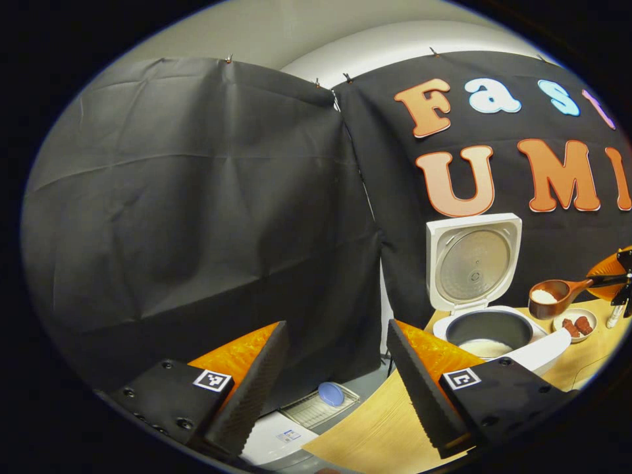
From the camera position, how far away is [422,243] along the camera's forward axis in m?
0.868

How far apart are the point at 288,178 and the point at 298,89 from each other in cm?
59.8

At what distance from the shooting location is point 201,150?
458 millimetres

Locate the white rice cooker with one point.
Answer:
(538, 349)

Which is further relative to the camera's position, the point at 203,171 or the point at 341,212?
the point at 341,212

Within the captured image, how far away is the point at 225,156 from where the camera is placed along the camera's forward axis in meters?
0.513

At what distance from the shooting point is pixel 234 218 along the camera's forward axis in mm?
518

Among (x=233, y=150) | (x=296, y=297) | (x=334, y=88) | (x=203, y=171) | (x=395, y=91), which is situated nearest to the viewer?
(x=203, y=171)

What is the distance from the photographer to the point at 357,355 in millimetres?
966

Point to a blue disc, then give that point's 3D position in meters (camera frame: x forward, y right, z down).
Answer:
[330,394], at (0.785, 0.050, 0.906)

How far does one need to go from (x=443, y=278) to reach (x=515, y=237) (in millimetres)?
207

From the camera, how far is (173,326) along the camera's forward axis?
1.201 feet

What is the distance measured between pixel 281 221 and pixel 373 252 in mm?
552

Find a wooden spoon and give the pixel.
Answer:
(550, 294)

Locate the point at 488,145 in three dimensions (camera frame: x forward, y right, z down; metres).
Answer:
(0.509, 0.624, -0.392)

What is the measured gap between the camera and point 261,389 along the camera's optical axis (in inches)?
3.08

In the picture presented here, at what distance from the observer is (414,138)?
0.756 metres

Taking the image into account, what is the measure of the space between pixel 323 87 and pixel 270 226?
1.139m

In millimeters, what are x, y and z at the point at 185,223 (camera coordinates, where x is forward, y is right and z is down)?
(426, -306, -36)

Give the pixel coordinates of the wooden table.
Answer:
(374, 428)

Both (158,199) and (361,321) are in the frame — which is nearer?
(158,199)
